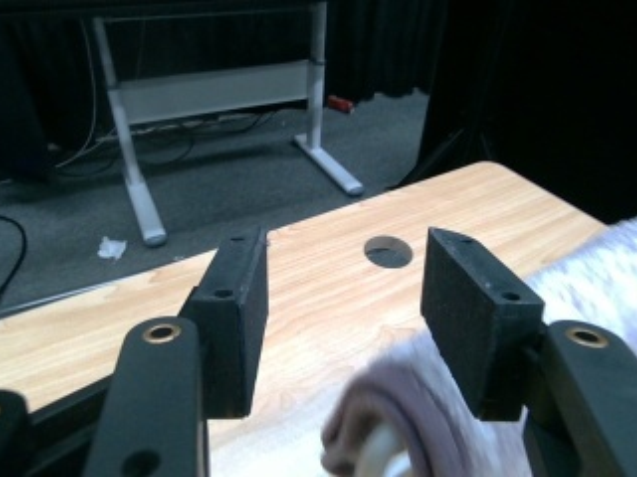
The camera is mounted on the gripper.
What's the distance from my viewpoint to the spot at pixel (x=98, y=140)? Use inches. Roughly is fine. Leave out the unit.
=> 69
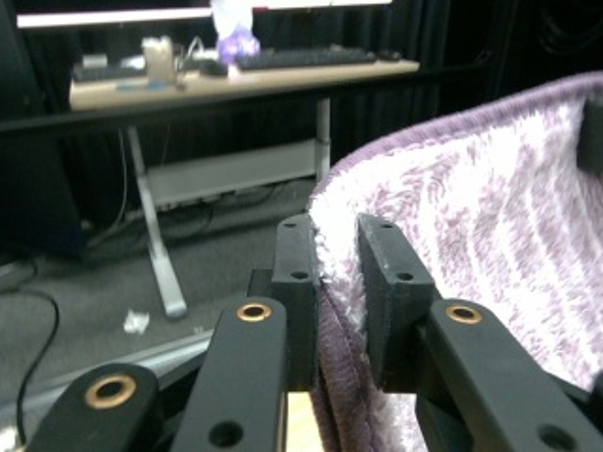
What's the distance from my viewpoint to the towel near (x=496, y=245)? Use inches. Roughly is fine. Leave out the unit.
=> 5
